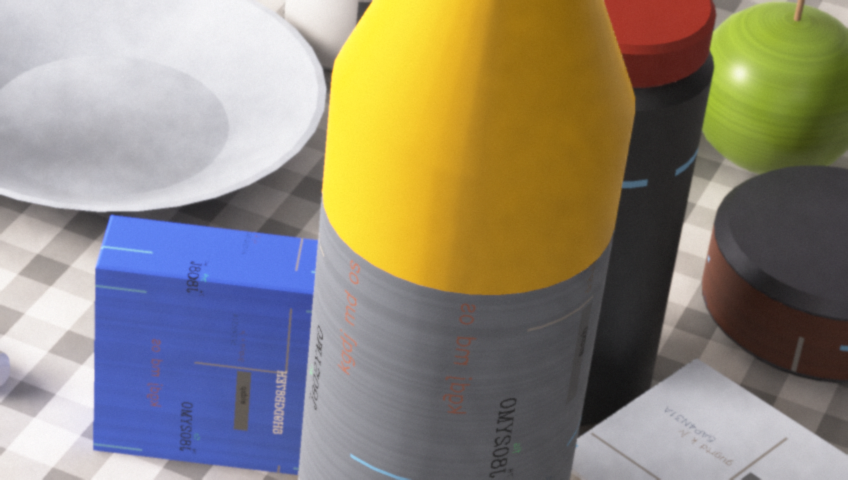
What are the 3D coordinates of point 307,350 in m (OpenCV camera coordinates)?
(-0.035, 0.033, 0.721)

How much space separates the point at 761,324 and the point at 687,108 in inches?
4.83

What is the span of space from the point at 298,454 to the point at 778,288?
0.563 feet

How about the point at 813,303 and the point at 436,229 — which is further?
the point at 813,303

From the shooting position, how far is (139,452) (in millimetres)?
752

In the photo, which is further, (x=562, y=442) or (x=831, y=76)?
(x=831, y=76)

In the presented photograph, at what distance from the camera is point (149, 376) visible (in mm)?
732

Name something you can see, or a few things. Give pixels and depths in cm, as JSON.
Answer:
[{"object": "box", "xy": [202, 344], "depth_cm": 72.3}]

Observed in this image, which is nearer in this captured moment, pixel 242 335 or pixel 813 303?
pixel 242 335

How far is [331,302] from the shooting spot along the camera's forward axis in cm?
62.1

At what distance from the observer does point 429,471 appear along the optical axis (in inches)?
24.79

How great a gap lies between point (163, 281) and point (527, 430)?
0.14 metres

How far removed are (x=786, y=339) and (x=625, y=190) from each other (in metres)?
0.12

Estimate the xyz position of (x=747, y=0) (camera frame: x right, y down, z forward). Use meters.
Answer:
(0.135, -0.100, 1.005)

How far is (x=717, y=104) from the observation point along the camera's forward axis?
2.880 feet

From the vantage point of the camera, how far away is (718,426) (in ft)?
2.45

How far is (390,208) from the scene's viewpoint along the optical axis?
1.921 ft

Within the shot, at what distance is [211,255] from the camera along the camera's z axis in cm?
71.7
